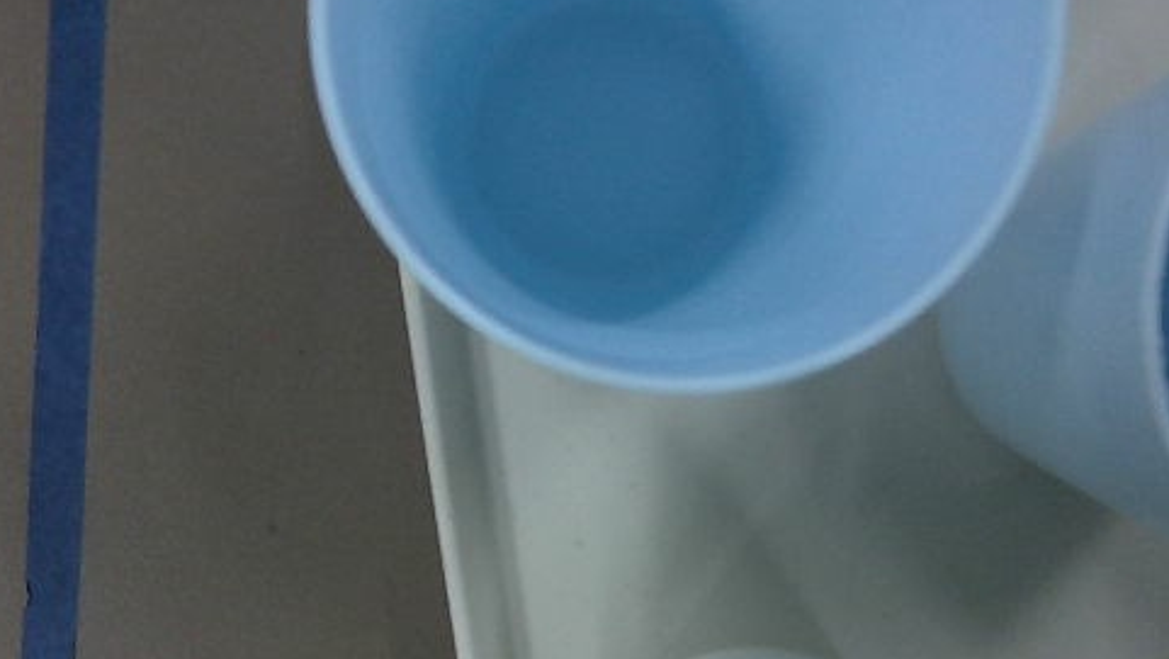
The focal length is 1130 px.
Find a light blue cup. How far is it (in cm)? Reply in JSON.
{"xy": [686, 110], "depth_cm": 19.4}
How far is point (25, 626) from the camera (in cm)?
20.7
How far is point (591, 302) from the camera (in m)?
0.195
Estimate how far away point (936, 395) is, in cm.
20.1
